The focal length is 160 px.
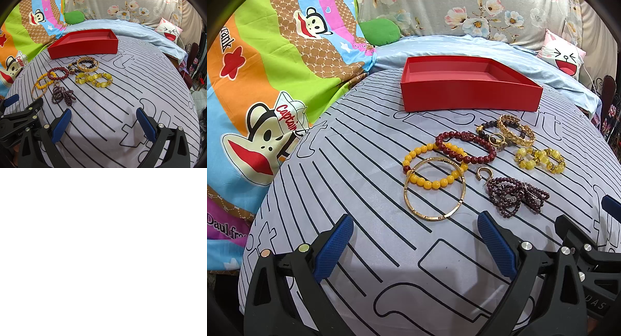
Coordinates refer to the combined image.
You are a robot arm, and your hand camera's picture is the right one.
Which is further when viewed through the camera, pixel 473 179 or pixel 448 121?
pixel 448 121

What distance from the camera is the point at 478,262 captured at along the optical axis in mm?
96

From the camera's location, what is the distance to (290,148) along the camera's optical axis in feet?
0.882

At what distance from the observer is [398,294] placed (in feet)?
0.282

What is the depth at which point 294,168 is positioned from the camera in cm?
18.0

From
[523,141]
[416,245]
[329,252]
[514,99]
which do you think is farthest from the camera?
[514,99]

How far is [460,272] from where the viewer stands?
93mm

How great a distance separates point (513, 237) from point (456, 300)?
0.195 ft

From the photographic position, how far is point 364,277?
0.312ft

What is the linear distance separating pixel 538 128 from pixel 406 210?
229 mm

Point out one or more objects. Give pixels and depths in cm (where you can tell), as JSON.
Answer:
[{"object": "yellow bead bracelet", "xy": [411, 155]}, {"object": "gold leaf bangle", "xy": [515, 129]}, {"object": "cartoon monkey blanket", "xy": [259, 103]}, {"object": "pale yellow stone bracelet", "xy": [542, 160]}, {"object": "empty red box", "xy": [468, 96], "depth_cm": 20.7}, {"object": "dark red bead bracelet", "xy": [481, 159]}]

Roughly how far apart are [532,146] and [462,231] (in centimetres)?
15.0

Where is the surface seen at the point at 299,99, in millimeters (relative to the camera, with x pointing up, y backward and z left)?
(154, -263, 255)

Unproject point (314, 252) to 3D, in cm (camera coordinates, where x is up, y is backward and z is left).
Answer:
(-4.6, -6.5, 5.4)

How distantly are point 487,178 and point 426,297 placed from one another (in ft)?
0.385

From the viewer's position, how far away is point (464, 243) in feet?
0.354

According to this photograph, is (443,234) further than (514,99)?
No

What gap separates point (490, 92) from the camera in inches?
7.82
